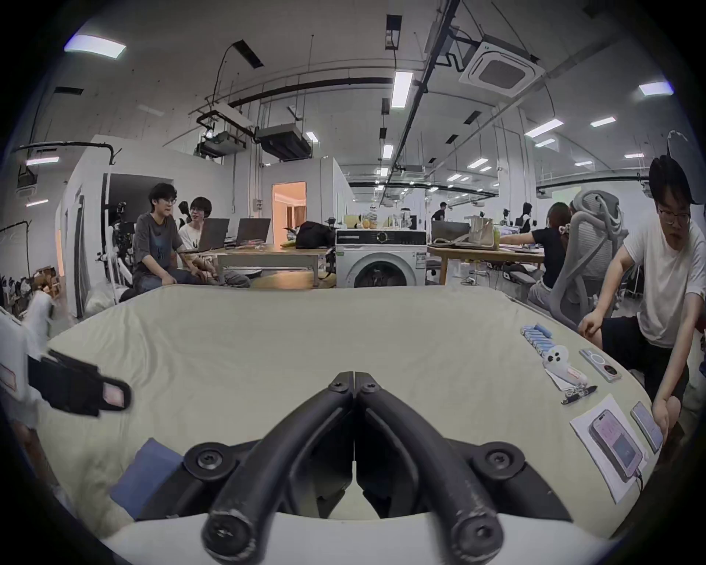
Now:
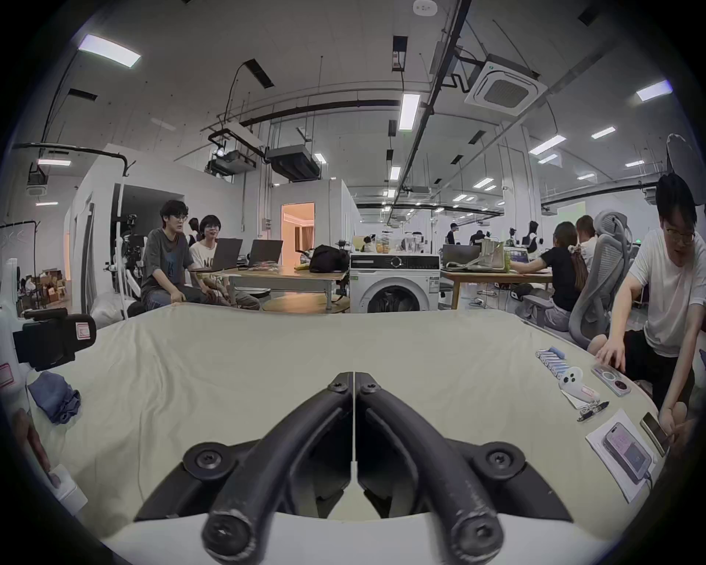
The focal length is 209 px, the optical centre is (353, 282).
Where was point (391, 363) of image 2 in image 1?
[367, 334]
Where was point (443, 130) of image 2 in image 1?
[437, 109]
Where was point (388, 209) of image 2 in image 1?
[382, 187]
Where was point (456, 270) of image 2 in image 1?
[444, 246]
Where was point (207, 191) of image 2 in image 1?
[196, 173]
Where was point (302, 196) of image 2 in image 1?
[293, 176]
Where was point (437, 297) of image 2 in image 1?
[424, 273]
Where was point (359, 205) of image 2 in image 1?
[351, 184]
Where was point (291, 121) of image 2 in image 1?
[281, 100]
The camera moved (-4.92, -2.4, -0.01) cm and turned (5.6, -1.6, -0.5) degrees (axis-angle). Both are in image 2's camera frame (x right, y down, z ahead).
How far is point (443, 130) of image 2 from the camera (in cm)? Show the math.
In image 1: (437, 109)
Lens distortion: too large to triangulate
Estimated depth ≈ 536.7 cm
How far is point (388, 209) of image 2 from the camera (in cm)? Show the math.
In image 1: (382, 187)
Lens distortion: too large to triangulate
Estimated depth ≈ 789.4 cm
